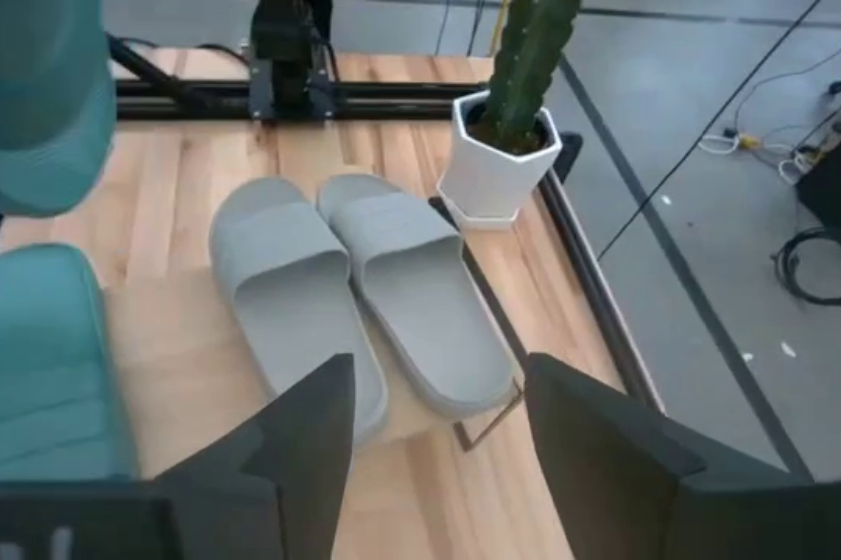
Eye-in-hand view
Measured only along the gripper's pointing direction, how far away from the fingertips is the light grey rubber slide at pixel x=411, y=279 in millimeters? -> approximately 304 millimetres
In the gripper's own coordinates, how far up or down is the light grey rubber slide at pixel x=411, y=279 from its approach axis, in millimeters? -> down by 91 millimetres
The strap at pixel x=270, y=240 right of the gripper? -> no
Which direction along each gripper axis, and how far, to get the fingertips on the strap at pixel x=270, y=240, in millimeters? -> left by 112 millimetres, down by 51 millimetres, forward by 282 millimetres
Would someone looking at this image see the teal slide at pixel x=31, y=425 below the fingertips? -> yes
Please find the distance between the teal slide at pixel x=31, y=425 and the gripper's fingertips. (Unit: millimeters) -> approximately 310 millimetres
